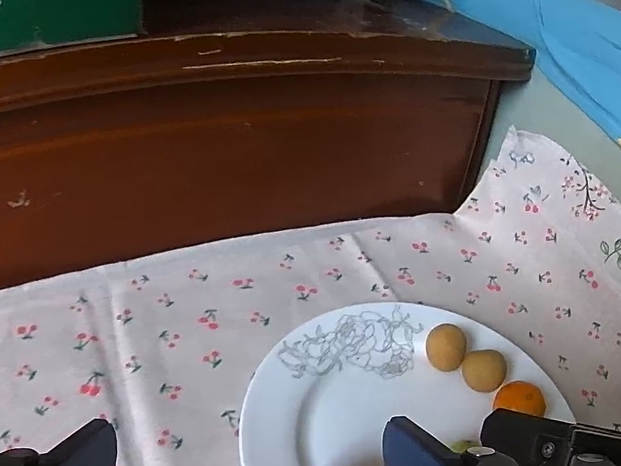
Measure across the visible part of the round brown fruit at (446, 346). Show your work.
True size ~ 2.9 cm
Edges: (446, 323), (446, 371)
Apparent size = 371 - 323 = 48 px
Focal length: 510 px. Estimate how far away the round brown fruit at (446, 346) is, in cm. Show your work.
Depth = focal length * true size / apparent size = 510 * 2.9 / 48 = 30.8 cm
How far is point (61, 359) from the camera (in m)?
0.300
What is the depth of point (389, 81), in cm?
32.6
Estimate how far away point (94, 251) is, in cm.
35.0
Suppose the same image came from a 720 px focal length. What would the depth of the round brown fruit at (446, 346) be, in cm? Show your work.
Depth = focal length * true size / apparent size = 720 * 2.9 / 48 = 43.5 cm
